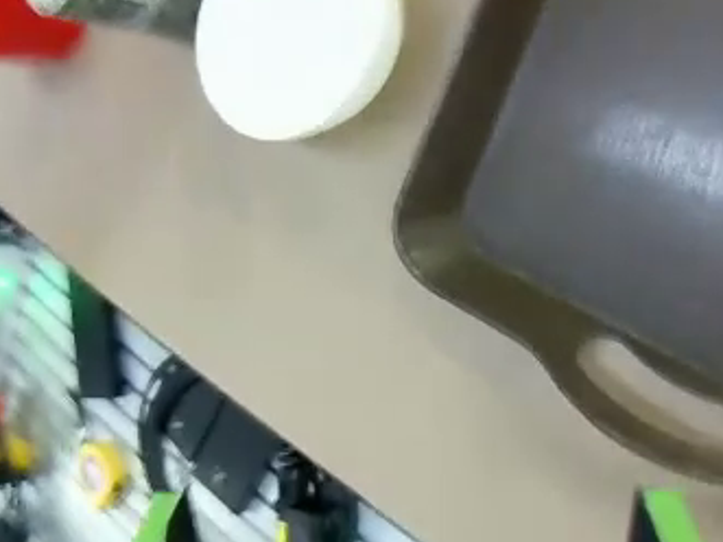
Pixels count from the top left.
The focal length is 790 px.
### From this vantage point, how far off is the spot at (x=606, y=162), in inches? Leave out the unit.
12.6

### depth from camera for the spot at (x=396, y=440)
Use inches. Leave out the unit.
15.3

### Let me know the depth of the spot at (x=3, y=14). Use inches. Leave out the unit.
18.1

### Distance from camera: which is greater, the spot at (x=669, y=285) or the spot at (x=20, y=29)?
spot at (x=20, y=29)

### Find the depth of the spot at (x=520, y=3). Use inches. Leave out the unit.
13.0

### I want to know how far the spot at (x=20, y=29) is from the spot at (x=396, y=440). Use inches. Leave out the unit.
14.1

